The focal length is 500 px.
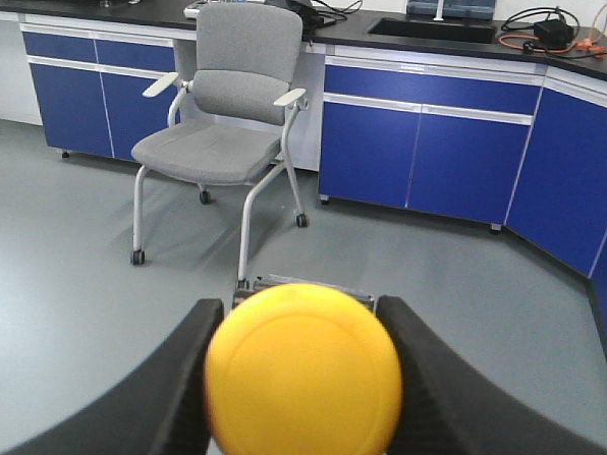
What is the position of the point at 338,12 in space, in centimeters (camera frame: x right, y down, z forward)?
(16.0, -98.5, 228.3)

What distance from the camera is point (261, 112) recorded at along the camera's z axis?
76.27 inches

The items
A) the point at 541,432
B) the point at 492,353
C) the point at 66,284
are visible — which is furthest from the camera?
the point at 66,284

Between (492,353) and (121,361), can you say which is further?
(492,353)

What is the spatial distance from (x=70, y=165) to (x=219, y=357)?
2804mm

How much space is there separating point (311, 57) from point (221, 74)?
38.3 cm

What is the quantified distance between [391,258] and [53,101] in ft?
5.968

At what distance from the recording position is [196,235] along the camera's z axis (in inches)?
81.91

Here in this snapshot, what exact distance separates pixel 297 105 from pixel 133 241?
0.840 metres

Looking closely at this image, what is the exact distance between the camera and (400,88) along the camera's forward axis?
1.942m

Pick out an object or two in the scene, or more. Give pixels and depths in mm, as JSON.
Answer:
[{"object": "yellow mushroom-capped switch", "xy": [301, 380], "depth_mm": 95}]

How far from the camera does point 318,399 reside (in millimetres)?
93

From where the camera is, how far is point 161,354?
0.298 feet

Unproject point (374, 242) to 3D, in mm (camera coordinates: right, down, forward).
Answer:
(295, 64, 2109)

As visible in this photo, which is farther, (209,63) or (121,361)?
(209,63)

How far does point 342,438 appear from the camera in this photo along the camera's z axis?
0.090m

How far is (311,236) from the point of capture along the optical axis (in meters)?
2.135

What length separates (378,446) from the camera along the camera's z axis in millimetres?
94
